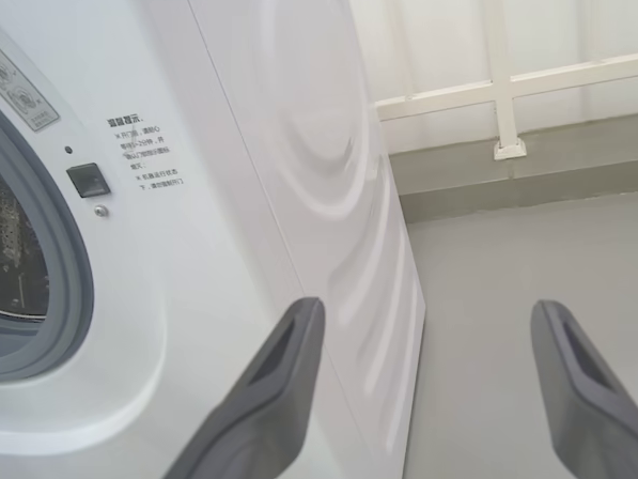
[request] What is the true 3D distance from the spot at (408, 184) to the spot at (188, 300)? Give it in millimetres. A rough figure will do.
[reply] 908 millimeters
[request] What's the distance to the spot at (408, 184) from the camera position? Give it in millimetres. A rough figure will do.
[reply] 1227 millimeters
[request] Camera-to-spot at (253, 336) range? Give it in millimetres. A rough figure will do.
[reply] 390 millimeters
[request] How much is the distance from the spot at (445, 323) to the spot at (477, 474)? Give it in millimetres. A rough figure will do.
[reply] 302 millimeters
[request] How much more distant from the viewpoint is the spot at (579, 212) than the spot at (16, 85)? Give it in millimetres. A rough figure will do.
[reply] 668 millimeters
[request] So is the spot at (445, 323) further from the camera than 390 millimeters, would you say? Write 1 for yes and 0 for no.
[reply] 1
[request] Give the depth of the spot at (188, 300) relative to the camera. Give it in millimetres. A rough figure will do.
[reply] 388 millimeters
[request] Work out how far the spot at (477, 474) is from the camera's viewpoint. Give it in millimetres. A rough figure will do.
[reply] 592 millimeters
